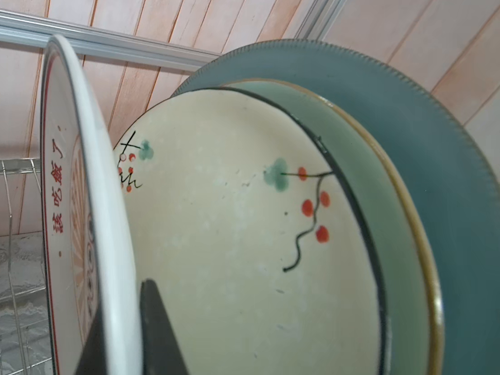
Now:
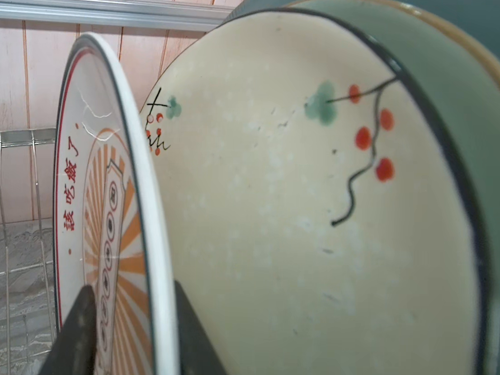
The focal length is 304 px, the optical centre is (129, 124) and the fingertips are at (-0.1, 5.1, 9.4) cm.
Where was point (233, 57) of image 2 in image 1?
[204, 119]
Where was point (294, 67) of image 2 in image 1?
[255, 141]
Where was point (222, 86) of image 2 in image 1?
[193, 142]
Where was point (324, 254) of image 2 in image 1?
[277, 293]
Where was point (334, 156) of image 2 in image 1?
[286, 217]
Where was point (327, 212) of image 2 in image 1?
[280, 260]
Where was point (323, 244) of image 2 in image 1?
[277, 285]
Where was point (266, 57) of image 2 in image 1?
[232, 131]
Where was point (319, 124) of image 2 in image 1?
[275, 190]
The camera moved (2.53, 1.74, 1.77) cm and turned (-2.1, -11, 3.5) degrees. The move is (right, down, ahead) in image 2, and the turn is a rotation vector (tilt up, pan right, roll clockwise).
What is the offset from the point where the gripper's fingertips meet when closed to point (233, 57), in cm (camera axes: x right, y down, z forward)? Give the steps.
Match in image 1: (204, 119)
Lens distortion: small, but non-square pixels can throw off triangulation
Depth by eye ≈ 13.4 cm
Right of the camera ≈ 4.6 cm
Down from the camera ≈ -2.8 cm
From the fingertips = (right, down, depth) - fingertips = (4.6, -2.8, 13.4) - (-0.1, 5.1, 9.4) = (4.7, -7.9, 4.0) cm
Is that point where the fingertips would close? no
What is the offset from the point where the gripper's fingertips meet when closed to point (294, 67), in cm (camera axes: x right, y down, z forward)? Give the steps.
Match in image 1: (255, 141)
Lens distortion: small, but non-square pixels can throw off triangulation
Depth by eye ≈ 10.8 cm
Right of the camera = (x - centre x) · depth / focal length = (294 - 129) · 10.8 / 304 = 5.9 cm
Down from the camera = (y - centre y) · depth / focal length = (67 - 124) · 10.8 / 304 = -2.0 cm
From the fingertips = (right, down, depth) - fingertips = (5.9, -2.0, 10.8) - (-0.1, 5.1, 9.4) = (6.0, -7.1, 1.4) cm
Is that point where the fingertips would close? no
